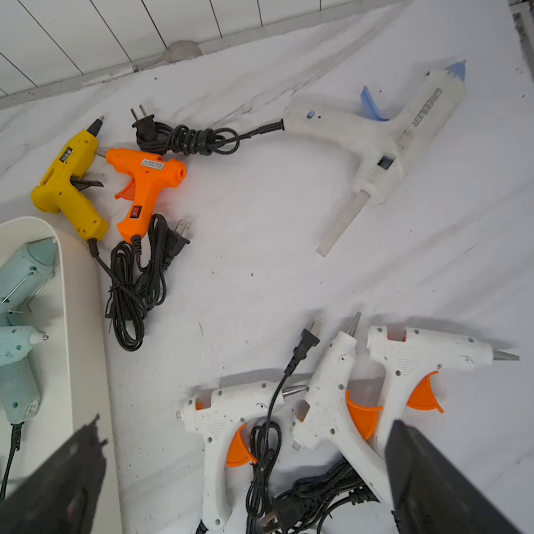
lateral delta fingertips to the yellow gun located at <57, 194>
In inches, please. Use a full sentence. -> The sideways correction needed to align the end effector with the yellow gun located at <57, 194> is 9.4 inches left.
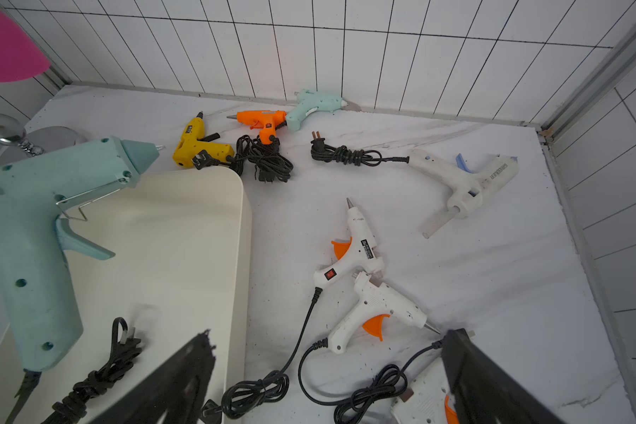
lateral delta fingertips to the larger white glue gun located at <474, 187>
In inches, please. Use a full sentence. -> The sideways correction needed to align the end effector with the larger white glue gun located at <474, 187> is 9.2 inches right.
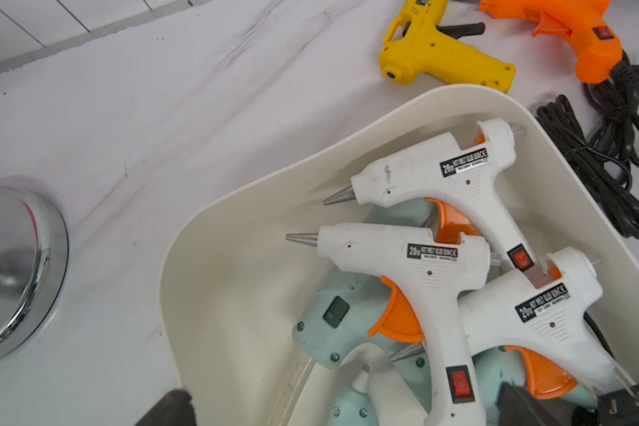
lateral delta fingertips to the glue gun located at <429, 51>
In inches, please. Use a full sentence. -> The sideways correction needed to align the end effector with the glue gun located at <429, 51> is 3.1 inches right.
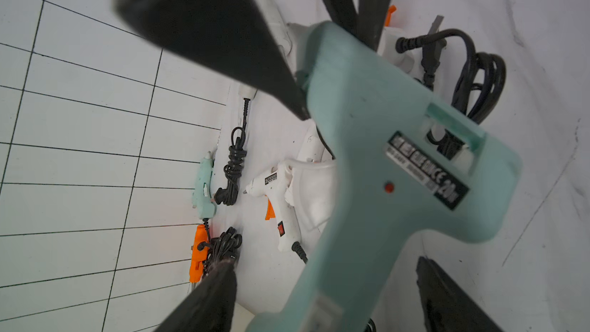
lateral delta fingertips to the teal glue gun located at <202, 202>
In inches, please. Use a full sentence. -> The sideways correction needed to align the end effector with the teal glue gun located at <202, 202> is 8.7 inches left.
